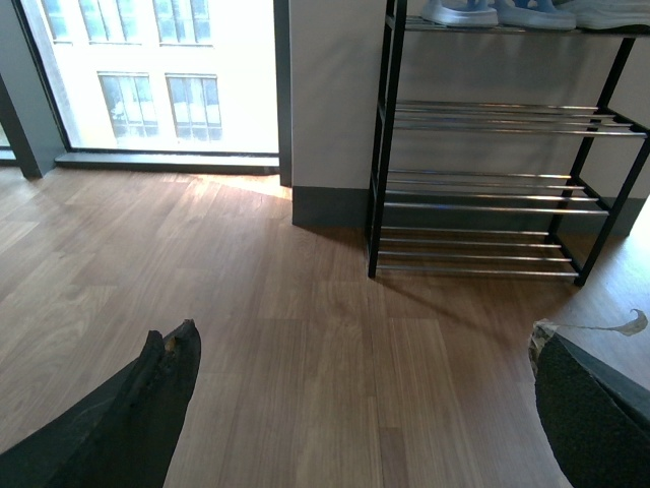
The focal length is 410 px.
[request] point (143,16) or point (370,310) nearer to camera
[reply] Point (370,310).
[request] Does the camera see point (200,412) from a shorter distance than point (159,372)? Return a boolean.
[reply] False
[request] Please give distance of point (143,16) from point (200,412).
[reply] 130.5 cm.
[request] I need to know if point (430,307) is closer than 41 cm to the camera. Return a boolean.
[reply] False
